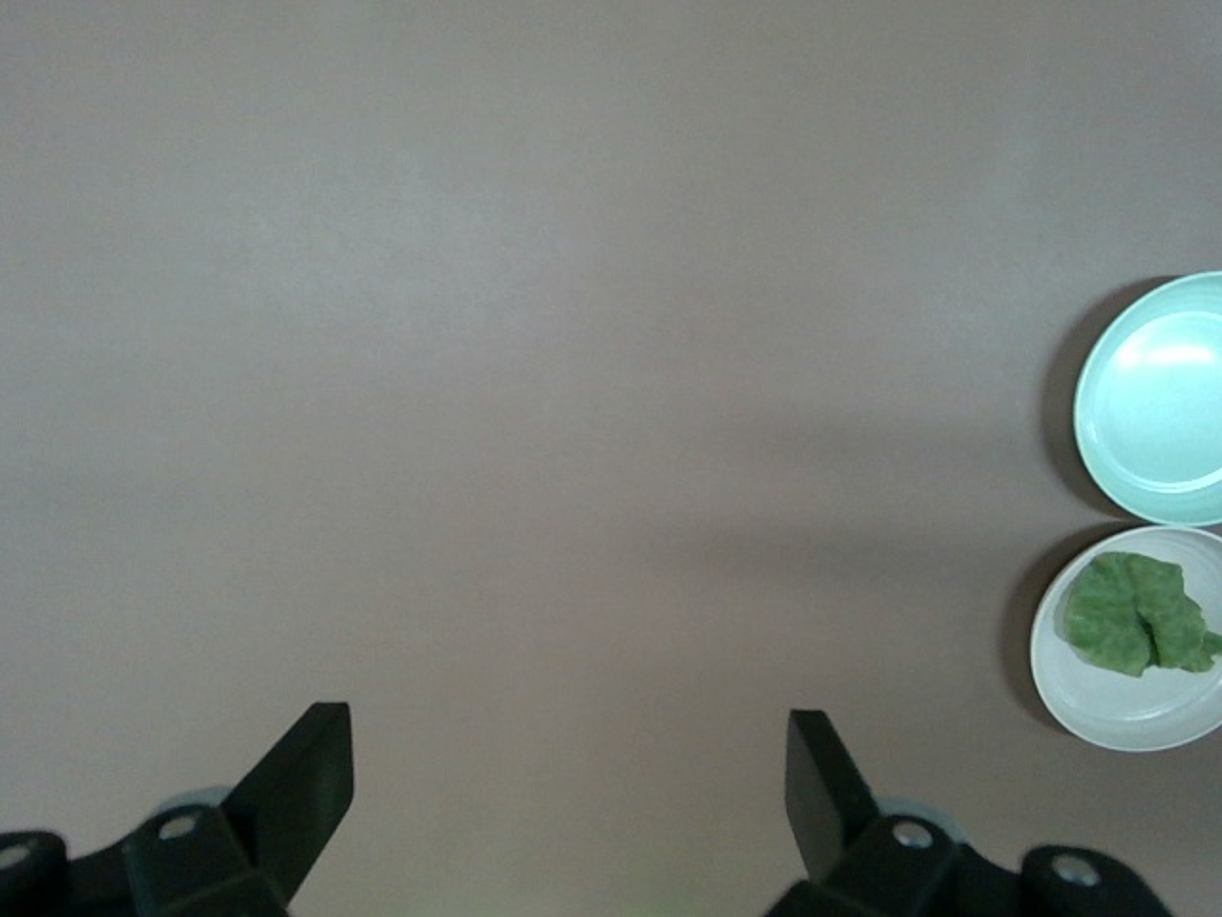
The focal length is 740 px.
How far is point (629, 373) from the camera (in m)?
0.598
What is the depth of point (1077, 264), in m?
0.577
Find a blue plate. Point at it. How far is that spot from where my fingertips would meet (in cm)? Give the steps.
Where the fingertips would meet: pixel (570, 746), depth ≈ 16.4 cm
Blue plate: pixel (1148, 405), depth ≈ 58.6 cm
Ahead = object depth − fingertip depth = 58.6 − 16.4 = 42.2 cm
Right of the fingertips ≈ 43.5 cm
Down from the fingertips ≈ -11.1 cm
Distance = √(ahead² + right² + down²) = √(42.2² + 43.5² + (-11.1)²) = 61.6 cm
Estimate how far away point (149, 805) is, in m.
0.676
